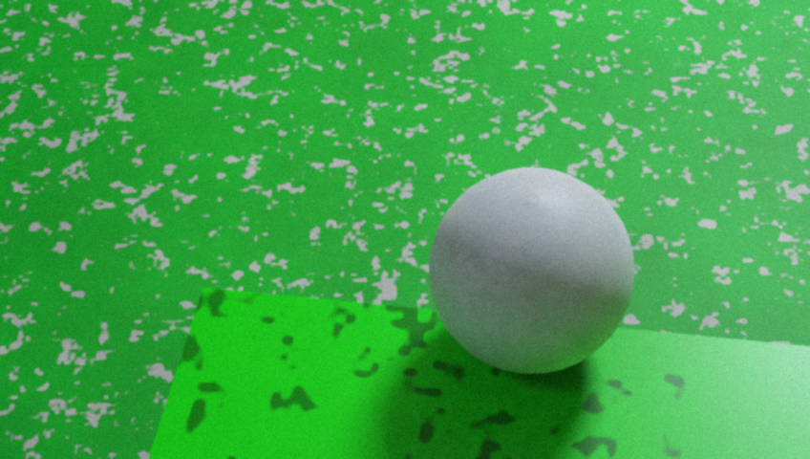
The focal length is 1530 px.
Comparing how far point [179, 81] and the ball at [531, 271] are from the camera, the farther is point [179, 81].
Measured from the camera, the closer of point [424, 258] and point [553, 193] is point [553, 193].
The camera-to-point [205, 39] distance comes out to 17.6 inches.
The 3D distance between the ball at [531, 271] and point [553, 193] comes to 0.8 inches.
